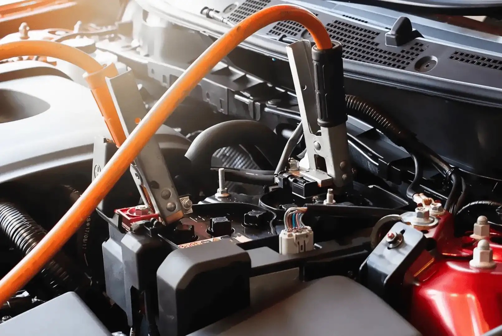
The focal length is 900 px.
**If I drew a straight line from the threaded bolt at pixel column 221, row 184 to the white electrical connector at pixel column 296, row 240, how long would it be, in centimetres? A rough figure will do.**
19

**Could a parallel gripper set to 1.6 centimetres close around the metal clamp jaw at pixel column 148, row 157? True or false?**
False.

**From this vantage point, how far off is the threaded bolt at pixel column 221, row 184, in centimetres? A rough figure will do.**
105

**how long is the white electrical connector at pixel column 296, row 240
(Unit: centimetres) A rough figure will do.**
3

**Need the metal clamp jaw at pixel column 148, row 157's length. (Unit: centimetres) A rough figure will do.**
16

